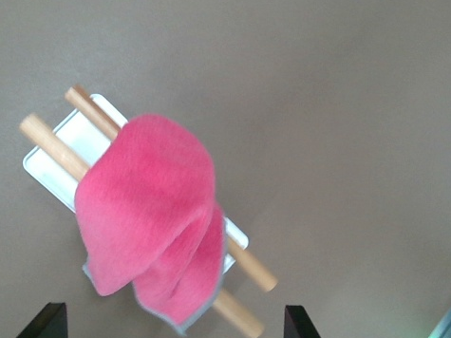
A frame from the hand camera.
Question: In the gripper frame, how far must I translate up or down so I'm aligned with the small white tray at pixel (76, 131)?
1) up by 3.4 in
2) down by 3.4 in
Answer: 1

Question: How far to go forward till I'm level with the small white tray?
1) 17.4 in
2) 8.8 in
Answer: 2

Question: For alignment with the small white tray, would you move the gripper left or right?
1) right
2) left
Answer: 2

